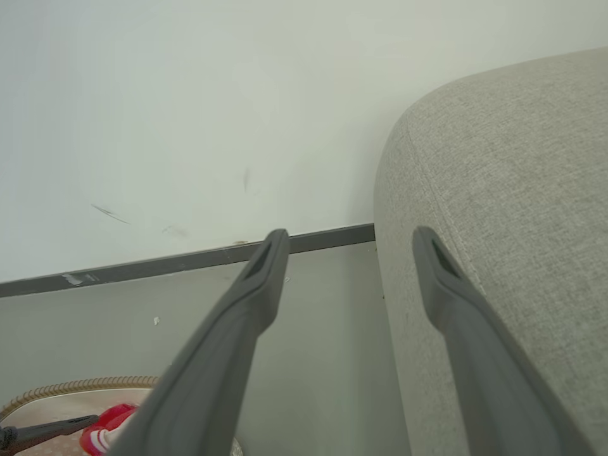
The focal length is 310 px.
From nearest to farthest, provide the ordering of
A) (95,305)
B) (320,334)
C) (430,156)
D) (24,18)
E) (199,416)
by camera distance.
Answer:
(199,416) → (430,156) → (24,18) → (320,334) → (95,305)

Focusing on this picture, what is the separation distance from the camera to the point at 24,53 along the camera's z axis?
0.37 metres

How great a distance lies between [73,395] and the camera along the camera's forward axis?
36.8 cm

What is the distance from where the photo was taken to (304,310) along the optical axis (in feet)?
1.70

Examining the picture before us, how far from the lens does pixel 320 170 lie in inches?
18.49

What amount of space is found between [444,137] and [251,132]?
290 millimetres

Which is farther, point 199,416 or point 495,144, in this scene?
point 495,144

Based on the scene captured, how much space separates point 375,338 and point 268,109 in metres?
0.35

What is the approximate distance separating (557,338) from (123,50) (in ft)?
1.51

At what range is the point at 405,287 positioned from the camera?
0.19m

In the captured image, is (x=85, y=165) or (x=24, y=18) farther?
(x=85, y=165)

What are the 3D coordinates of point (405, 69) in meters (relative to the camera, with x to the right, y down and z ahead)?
(0.120, -0.187, 0.356)

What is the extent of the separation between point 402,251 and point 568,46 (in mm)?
345

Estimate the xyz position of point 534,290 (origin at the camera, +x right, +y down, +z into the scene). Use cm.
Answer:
(9.2, 2.5, 11.6)

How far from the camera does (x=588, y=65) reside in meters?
0.19

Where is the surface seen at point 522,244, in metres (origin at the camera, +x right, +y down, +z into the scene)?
(0.096, 0.007, 0.128)

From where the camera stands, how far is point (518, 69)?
22.5cm

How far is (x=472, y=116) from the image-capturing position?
7.82 inches

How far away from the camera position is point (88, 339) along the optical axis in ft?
1.95

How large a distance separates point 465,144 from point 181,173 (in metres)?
0.41

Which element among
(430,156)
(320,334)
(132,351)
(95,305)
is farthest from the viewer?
(95,305)

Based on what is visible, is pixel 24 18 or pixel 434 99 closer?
pixel 434 99

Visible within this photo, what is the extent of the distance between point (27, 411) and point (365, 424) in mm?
394
